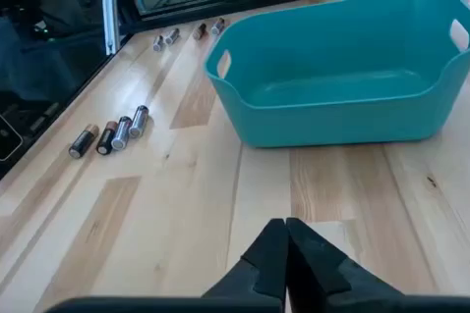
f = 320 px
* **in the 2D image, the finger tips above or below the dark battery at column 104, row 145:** below
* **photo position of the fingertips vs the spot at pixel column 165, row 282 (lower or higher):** higher
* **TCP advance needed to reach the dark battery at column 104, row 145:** 23.6 cm
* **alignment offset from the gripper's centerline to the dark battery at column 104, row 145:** left 17.0 cm, down 2.9 cm
